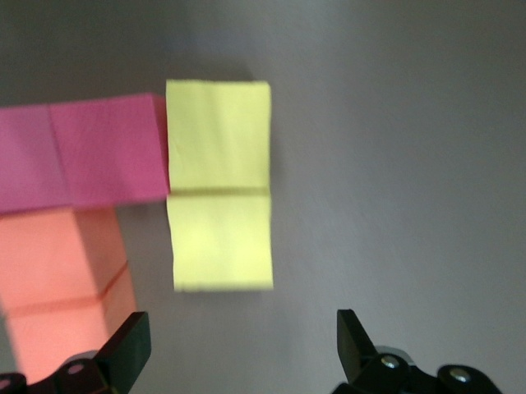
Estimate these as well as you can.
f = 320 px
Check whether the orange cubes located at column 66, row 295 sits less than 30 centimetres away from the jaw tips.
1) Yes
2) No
1)
